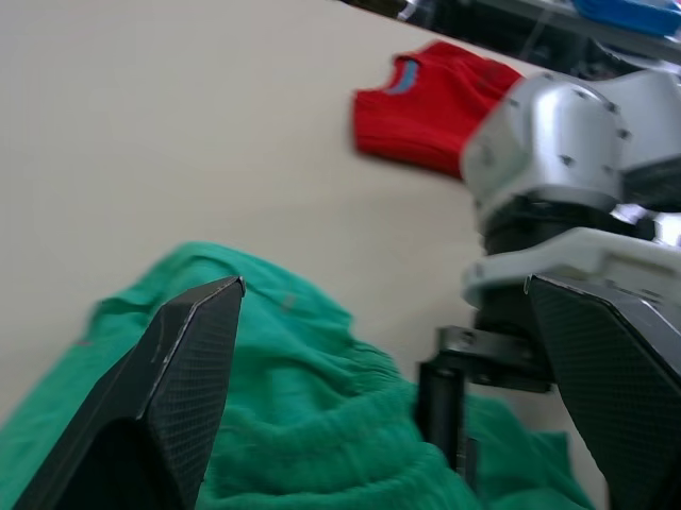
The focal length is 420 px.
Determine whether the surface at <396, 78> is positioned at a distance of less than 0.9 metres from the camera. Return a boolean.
True
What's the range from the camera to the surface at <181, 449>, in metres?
0.064 metres.
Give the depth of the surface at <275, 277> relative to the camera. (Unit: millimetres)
205 millimetres.
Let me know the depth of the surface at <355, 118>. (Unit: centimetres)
38.3 centimetres.
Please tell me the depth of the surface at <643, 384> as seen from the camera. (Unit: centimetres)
6.3 centimetres.
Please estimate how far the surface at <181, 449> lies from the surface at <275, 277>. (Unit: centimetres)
14.2 centimetres.
